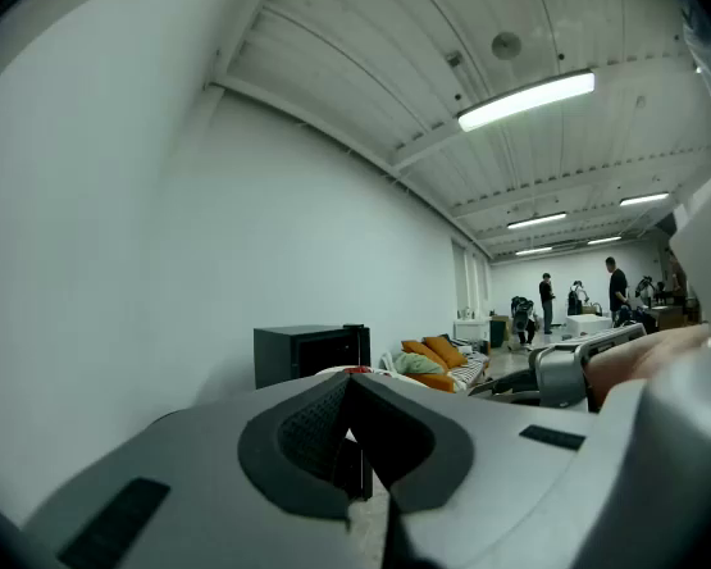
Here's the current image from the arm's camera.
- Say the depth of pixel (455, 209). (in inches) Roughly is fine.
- Depth: 127 inches.
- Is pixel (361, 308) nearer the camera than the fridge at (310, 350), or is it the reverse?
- The fridge at (310, 350), it seems.
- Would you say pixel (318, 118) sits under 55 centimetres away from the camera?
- No
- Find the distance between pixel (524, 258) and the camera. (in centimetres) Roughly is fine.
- 487 centimetres from the camera.
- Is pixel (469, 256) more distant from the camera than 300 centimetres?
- Yes
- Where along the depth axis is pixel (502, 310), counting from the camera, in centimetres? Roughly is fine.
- The depth is 519 centimetres.
